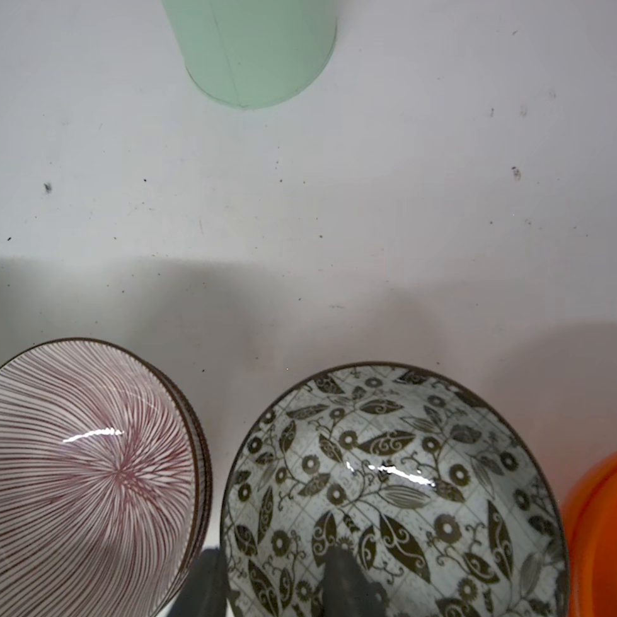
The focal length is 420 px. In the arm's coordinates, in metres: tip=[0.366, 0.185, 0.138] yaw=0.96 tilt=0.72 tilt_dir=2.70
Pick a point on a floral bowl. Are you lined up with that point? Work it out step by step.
Floral bowl: at (411, 478)
Going straight down, the gripper lands at: (300, 507)
Error right in the picture ~ 0.050 m
Error up in the picture ~ 0.012 m
Picture right, in the arm's axes = (cos(yaw), sin(yaw)) = (cos(0.96), sin(0.96)) = (0.574, 0.819)
Picture up, in the arm's axes = (-sin(yaw), cos(yaw)) = (-0.819, 0.574)
Move = error right * picture right + error up * picture up = 0.050 * (0.574, 0.819) + 0.012 * (-0.819, 0.574) = (0.019, 0.048) m
Goal = tip + move = (0.366, 0.185) + (0.019, 0.048) = (0.385, 0.233) m
Distance to move = sqrt(0.019**2 + 0.048**2) = 0.052 m
Lined up (within 0.02 m)? 0.052 >= 0.02, so no
